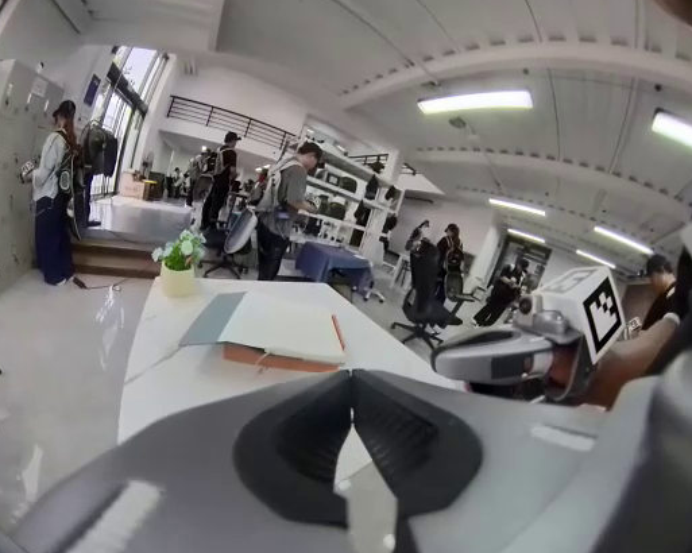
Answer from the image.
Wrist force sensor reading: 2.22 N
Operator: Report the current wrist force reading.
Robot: The wrist force sensor reads 2.22 N.
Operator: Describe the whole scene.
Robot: A gripper is in the foreground in front of a white table holding a potted plant and papers or books, with another handheld device bearing a black and white marker to the right. Behind it is a bright, spacious room with several people, office chairs, shelves and a table with a blue cover. Lockers stand at the left, and long lights hang from the white ceiling.
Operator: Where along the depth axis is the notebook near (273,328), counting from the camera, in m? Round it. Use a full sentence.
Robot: The picture puts the notebook near (273,328) at a depth of 0.4 metres.
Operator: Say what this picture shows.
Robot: A gripper's view of a white table with a small potted plant and an open book or folder on it, in a large room where several people are standing.
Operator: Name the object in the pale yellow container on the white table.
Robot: A small potted plant with flowers
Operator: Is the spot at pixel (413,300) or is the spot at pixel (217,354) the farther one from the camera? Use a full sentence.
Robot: Seen from the camera, of the spot at pixel (413,300) and the spot at pixel (217,354) the further one is the spot at pixel (413,300).
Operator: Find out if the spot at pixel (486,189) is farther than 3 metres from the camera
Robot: yes
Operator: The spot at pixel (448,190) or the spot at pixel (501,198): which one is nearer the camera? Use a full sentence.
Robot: Depth-wise, of the spot at pixel (448,190) and the spot at pixel (501,198), the nearer is the spot at pixel (501,198).
